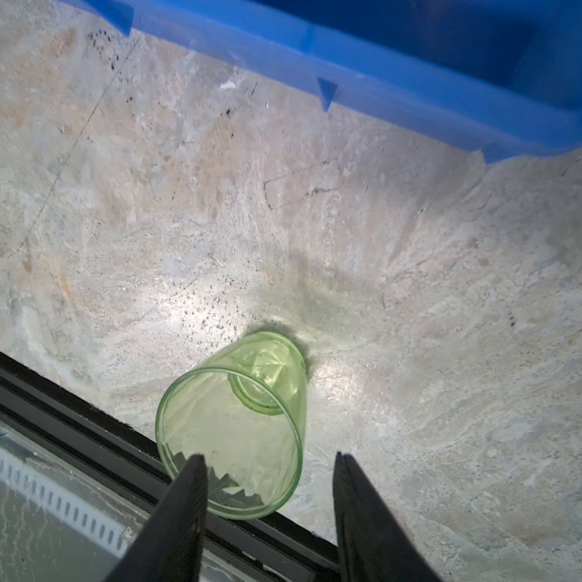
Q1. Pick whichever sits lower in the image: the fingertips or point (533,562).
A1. Point (533,562) is lower in the image.

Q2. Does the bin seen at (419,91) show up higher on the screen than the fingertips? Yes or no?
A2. Yes.

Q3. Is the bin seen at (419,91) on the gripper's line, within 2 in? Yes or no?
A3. no

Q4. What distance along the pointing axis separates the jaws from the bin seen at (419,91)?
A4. 7.2 cm in the pointing direction.

